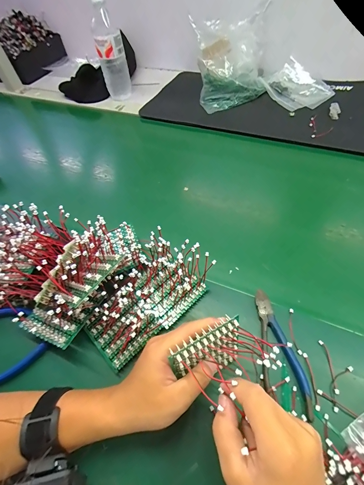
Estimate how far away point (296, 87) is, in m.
0.668
